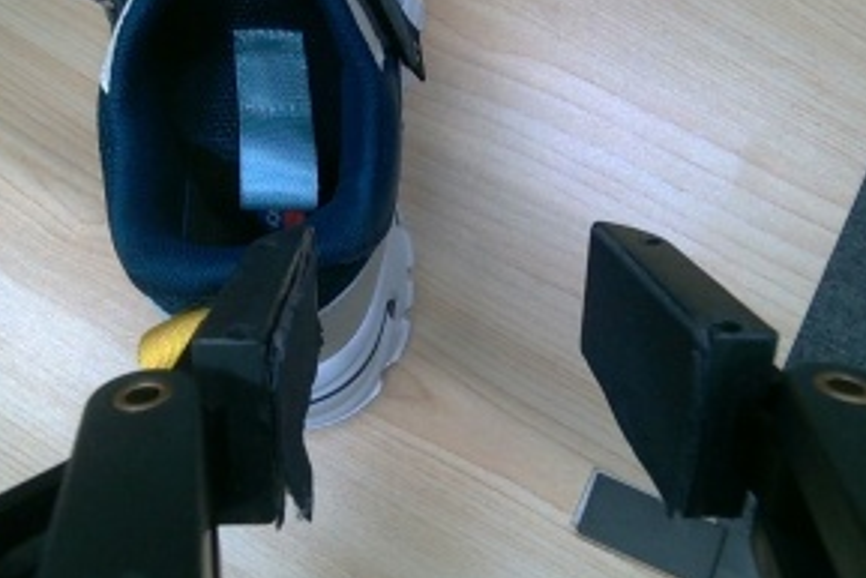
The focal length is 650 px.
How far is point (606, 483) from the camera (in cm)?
21.4
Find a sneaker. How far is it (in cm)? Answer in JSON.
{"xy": [268, 10], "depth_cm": 18.9}
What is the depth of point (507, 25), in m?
0.248
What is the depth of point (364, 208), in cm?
15.1
